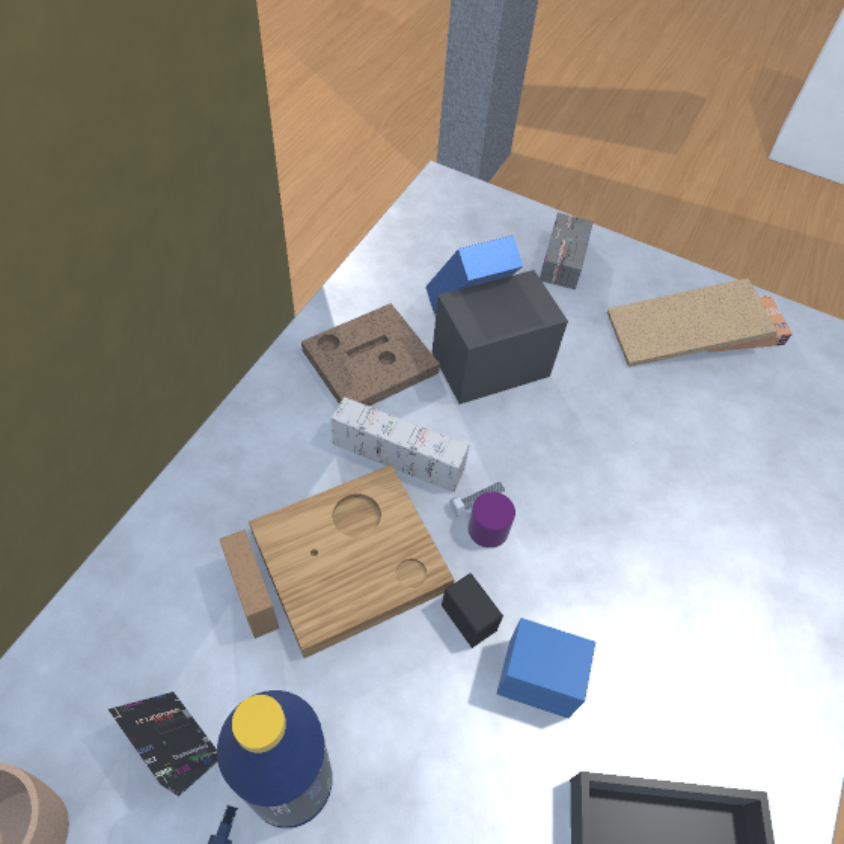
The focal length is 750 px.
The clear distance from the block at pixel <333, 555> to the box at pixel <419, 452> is 1.0 cm.
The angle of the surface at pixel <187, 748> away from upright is 34 degrees.
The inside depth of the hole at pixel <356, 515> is 0.9 cm.
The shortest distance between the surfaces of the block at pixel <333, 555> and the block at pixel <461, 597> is 0.7 cm.
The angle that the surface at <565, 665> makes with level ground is 0 degrees.
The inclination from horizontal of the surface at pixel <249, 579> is 0 degrees.
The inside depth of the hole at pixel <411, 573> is 0.5 cm.
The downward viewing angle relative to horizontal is 56 degrees.
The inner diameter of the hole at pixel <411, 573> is 2.9 cm.
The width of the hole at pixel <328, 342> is 2.5 cm.
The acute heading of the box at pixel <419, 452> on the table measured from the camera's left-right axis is 23 degrees.
